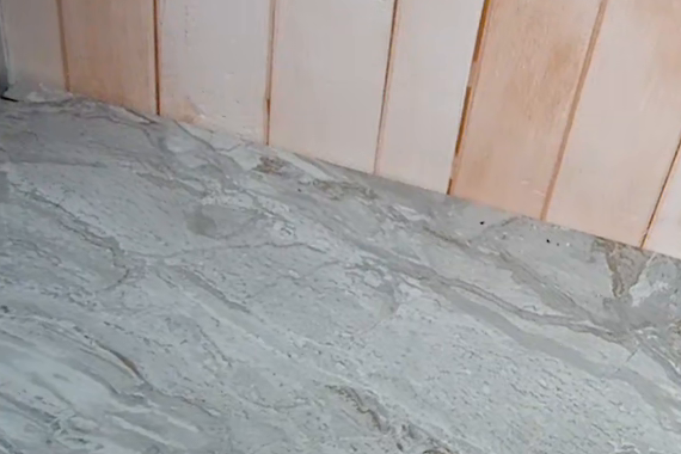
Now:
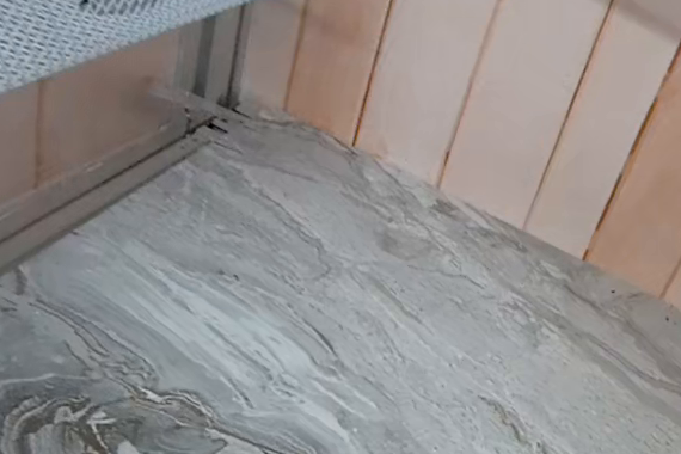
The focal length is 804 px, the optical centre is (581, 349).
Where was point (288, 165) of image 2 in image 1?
[68, 153]
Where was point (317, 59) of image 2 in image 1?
[84, 17]
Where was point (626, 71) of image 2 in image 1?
out of view
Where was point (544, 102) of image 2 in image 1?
[361, 19]
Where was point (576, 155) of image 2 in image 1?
[413, 75]
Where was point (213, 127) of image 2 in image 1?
out of view
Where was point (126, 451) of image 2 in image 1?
out of view
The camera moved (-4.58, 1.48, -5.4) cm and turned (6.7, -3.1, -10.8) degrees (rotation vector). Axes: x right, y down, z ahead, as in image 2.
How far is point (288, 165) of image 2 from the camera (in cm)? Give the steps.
Same point in image 1: (68, 153)
Lens distortion: small, but non-square pixels can throw off triangulation
Depth by eye ~ 50.3 cm
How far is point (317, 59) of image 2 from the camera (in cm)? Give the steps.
Same point in image 1: (84, 17)
Lens distortion: small, but non-square pixels can throw off triangulation
Depth by eye ~ 55.6 cm
